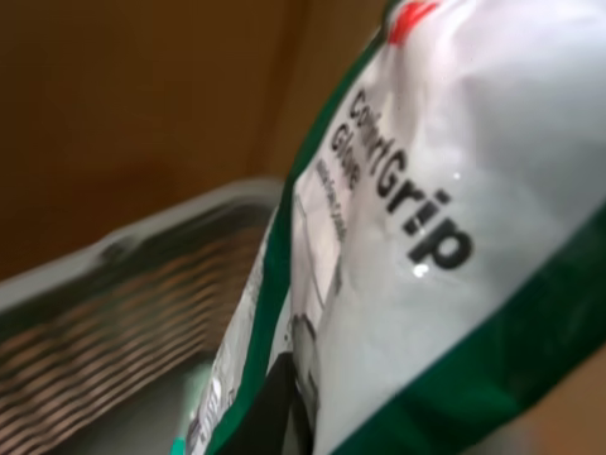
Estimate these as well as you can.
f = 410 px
(1) Give me the difference in range between point (110, 119) and point (54, 354), the first being farther.
Solution: 98 millimetres
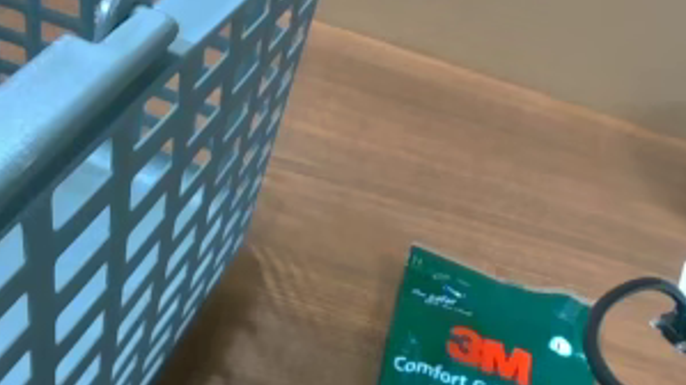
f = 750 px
(2) Give me the difference in range between point (377, 294) and point (33, 228), the first being farther.
Solution: 332 millimetres
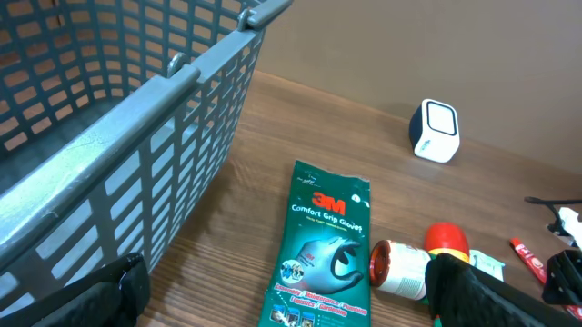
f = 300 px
(3) Give me the difference in range between point (415, 234) and point (44, 55), the first being farther.
Solution: 116 millimetres
